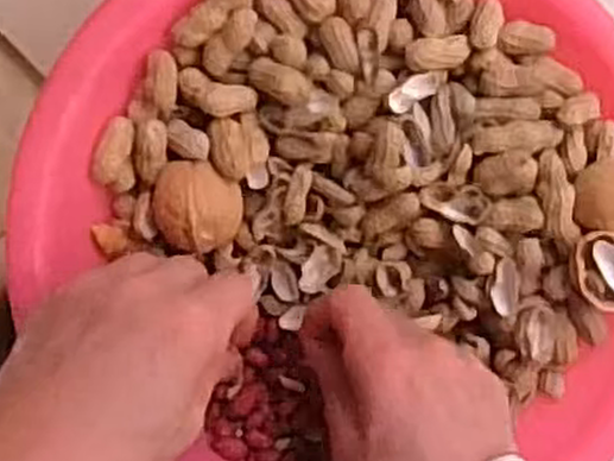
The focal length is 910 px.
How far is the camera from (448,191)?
0.381 m

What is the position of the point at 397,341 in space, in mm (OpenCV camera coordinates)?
(35, 43, 344)

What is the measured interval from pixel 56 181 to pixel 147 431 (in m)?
0.113

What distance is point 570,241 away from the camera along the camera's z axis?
0.376 metres

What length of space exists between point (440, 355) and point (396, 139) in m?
0.090

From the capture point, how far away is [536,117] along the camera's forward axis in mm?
375

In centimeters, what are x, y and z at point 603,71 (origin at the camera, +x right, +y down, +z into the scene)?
(12.4, -6.5, 37.7)

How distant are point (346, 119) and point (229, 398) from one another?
0.135m

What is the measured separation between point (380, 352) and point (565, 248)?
3.85 inches

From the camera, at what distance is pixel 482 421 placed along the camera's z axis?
339 mm

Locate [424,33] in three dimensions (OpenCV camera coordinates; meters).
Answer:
(0.049, -0.080, 0.375)

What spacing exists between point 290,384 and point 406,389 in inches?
3.71

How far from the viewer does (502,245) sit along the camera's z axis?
38.2 cm

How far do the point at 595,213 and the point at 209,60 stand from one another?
16.9 cm

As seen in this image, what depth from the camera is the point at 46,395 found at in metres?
0.293

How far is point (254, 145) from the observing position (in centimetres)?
38.1

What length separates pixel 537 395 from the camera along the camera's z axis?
403mm

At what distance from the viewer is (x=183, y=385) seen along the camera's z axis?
1.012 feet
